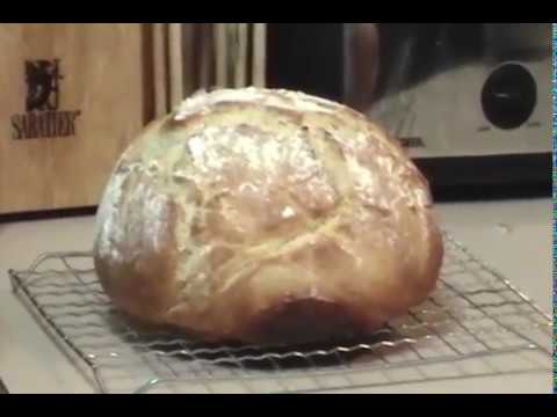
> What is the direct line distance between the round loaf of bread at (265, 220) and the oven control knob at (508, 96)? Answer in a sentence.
The round loaf of bread at (265, 220) and the oven control knob at (508, 96) are 0.41 meters apart.
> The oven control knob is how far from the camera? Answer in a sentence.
Looking through the camera, the oven control knob is about 1.42 meters away.
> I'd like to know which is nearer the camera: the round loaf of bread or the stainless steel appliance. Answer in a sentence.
The nearer to the camera, of the round loaf of bread and the stainless steel appliance, is the round loaf of bread.
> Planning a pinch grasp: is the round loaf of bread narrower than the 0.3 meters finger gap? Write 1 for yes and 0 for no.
1
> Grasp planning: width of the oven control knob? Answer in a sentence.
To grasp the oven control knob, the gripper must open about 0.05 meters.
